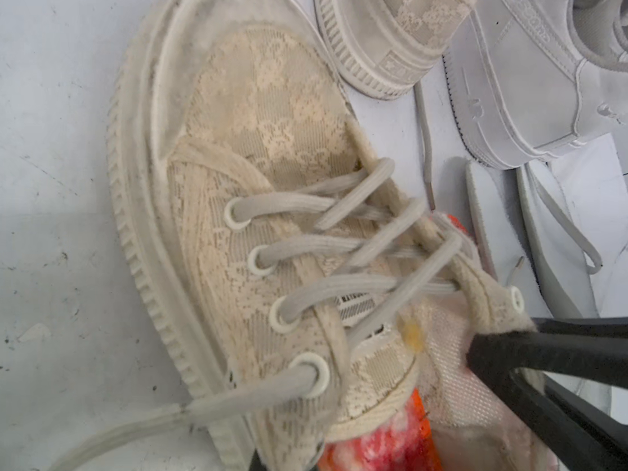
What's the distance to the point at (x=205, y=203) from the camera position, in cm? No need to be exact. Approximately 10 centimetres.
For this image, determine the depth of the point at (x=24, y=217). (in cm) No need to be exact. Approximately 13 centimetres.
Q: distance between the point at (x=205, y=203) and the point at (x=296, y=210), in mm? Approximately 26 millimetres.
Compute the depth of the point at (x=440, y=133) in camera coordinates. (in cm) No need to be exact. Approximately 31 centimetres.
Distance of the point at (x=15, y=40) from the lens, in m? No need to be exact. Approximately 0.14 metres.
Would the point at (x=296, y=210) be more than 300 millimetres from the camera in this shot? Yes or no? No.
